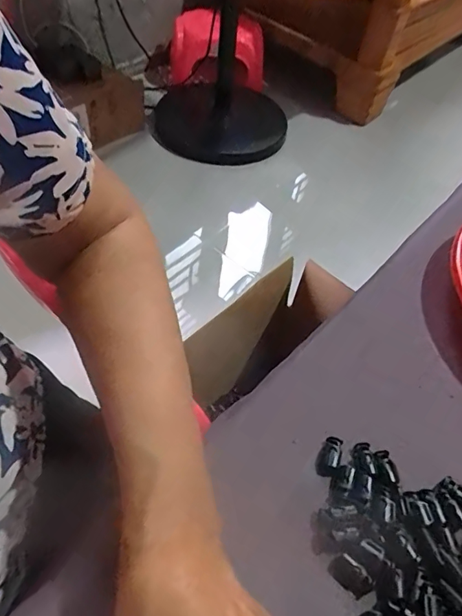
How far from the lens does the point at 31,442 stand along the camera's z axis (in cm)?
32.2

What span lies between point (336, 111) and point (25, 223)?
165.8cm

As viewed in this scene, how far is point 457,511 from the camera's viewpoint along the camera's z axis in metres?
0.263

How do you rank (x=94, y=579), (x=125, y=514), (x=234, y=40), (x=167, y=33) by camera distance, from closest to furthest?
(x=125, y=514) < (x=94, y=579) < (x=234, y=40) < (x=167, y=33)

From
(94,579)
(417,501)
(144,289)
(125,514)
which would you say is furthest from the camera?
(144,289)

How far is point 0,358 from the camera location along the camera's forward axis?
0.344m

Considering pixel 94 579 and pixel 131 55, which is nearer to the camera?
pixel 94 579

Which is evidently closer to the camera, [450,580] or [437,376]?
[450,580]

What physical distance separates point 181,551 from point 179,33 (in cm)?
180.0

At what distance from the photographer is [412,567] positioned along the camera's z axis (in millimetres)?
240

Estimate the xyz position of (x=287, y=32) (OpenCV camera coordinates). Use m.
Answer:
(0.189, -0.922, 1.528)

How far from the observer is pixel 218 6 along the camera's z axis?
144.6 cm

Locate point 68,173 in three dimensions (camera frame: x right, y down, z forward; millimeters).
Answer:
(-91, -76, 258)

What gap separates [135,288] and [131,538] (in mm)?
155

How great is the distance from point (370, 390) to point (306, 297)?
1.441 feet

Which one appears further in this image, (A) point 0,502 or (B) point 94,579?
(A) point 0,502

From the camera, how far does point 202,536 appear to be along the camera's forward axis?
208mm

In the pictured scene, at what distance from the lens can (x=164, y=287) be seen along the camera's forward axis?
30.9 cm

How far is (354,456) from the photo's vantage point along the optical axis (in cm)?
28.2

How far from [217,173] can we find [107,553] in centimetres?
228.2

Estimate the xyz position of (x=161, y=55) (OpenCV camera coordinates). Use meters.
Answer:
(-0.255, -0.928, 1.680)

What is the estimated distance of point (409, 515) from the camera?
0.258m

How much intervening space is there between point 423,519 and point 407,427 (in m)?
0.061
